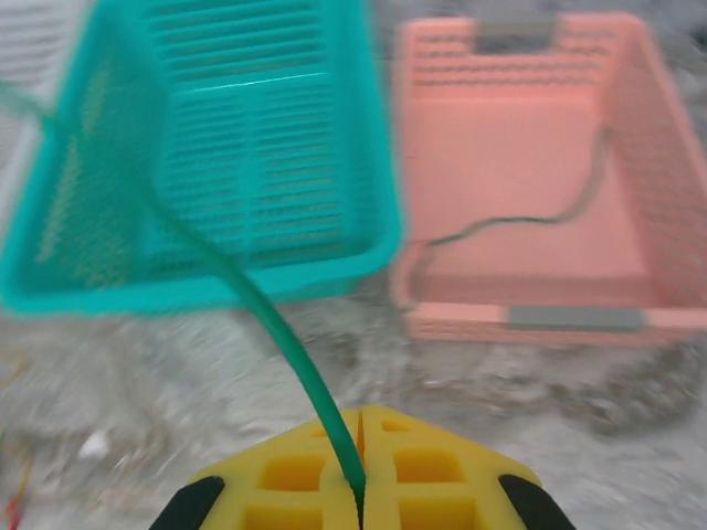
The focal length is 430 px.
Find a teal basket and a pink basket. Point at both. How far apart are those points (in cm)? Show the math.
Teal basket: at (236, 104), depth ≈ 47.8 cm
Pink basket: at (502, 129), depth ≈ 43.0 cm
Offset across the image ≈ 28.2 cm
Depth offset = 47.8 - 43.0 = 4.8 cm
Total distance = √(offset across the image² + depth offset²) = √(28.2² + 4.8²) = 28.6 cm
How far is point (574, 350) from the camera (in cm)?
32.2
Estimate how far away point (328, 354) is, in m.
0.34
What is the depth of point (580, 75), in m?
0.42
